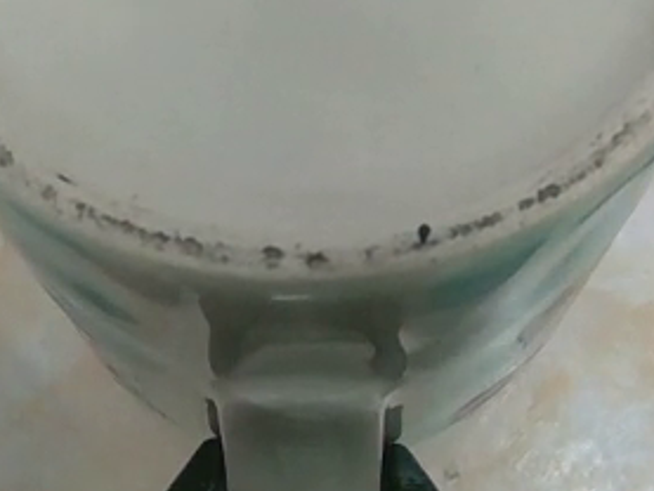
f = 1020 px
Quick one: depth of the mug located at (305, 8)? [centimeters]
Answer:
Around 7.9cm
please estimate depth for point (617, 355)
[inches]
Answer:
Around 10.1in
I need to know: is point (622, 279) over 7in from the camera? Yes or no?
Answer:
Yes
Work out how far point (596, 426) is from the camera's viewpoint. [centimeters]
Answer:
Around 25.0cm
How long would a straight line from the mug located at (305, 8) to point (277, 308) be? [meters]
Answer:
Around 0.023m
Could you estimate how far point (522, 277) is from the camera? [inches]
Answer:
Around 3.4in
